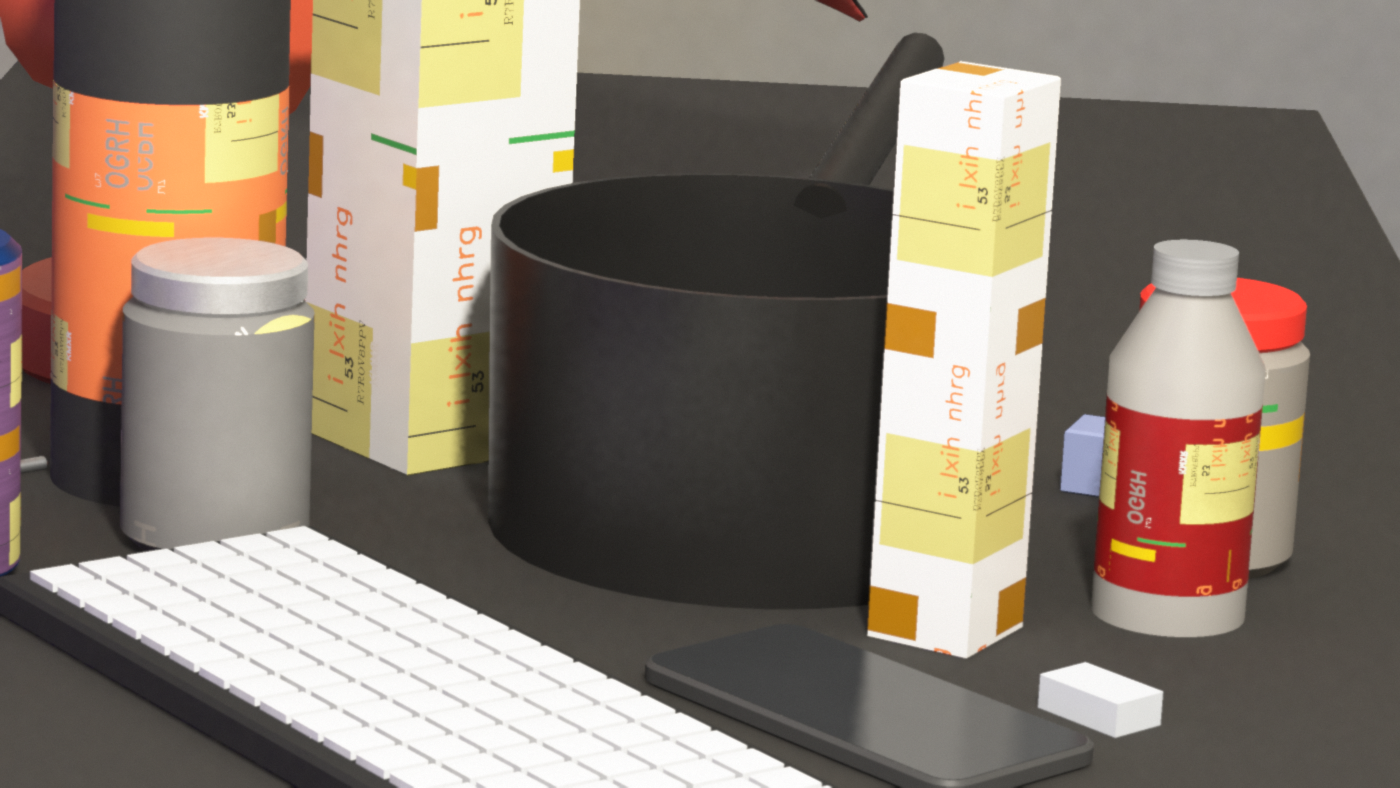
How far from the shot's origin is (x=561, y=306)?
1.584 meters

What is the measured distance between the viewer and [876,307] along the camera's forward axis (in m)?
1.561

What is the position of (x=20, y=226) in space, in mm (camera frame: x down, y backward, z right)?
(-79, -2090, -320)

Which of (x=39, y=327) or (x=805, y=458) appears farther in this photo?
(x=39, y=327)

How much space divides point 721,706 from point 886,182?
831 millimetres

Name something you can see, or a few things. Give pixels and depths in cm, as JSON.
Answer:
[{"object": "box", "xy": [962, 356], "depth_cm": 151.7}, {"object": "pot", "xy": [700, 386], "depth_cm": 156.3}]

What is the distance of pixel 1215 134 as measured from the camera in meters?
2.426

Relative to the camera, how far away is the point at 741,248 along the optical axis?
1.748 metres

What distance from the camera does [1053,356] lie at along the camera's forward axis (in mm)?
1948

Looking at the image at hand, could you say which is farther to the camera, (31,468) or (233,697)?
(31,468)

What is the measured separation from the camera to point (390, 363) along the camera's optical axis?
1.723 m

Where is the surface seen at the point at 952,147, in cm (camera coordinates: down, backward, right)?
(-8.3, -150.2, 8.5)

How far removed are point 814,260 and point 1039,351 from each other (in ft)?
0.702

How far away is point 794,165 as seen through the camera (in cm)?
229.9

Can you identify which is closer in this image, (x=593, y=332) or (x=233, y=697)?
(x=233, y=697)

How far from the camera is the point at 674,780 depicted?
1.364m

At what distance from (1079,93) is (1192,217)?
2963mm

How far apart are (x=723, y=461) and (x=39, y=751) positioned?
0.285 metres
